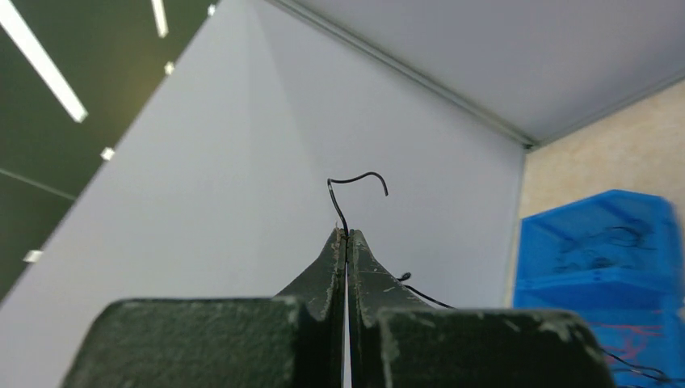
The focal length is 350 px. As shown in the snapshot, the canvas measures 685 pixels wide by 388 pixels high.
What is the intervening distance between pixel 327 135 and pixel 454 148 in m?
0.371

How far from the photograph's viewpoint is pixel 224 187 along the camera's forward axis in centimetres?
73.6

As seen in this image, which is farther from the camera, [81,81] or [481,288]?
[81,81]

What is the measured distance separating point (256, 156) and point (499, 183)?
26.84 inches

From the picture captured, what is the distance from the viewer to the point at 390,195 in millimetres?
870

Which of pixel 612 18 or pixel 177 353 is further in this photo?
pixel 612 18

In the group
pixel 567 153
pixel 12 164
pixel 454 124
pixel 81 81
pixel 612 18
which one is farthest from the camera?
pixel 81 81

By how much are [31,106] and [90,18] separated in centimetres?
70.0

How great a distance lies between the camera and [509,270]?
90.7 centimetres

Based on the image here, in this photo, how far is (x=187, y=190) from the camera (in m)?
0.709

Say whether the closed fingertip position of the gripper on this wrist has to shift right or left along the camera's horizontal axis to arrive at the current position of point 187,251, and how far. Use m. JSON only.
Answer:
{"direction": "left", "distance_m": 0.313}

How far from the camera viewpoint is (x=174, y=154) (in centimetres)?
71.8

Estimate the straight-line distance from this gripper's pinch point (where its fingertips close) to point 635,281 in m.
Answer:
0.571

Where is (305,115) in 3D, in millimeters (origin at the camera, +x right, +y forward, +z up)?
(-103, 850, 192)

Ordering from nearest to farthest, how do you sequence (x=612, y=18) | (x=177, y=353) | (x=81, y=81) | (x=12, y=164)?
(x=177, y=353) → (x=612, y=18) → (x=12, y=164) → (x=81, y=81)

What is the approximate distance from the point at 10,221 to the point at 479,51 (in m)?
2.709

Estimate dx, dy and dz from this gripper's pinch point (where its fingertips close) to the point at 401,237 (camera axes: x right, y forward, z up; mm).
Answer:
(128, 699, -85)

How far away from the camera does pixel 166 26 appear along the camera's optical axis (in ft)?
9.554

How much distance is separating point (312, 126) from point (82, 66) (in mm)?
2381

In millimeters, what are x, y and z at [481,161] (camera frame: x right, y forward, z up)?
(385, 1004, 94)

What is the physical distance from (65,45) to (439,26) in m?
2.503

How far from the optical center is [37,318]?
567 millimetres

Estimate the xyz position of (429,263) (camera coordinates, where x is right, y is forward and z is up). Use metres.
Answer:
(0.199, 0.854, -0.171)

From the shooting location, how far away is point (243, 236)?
72.3 cm

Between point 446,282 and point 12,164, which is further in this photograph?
point 12,164

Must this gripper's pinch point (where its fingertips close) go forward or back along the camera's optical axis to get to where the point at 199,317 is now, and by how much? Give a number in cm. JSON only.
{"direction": "back", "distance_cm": 11.6}

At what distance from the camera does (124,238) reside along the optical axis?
2.118 ft
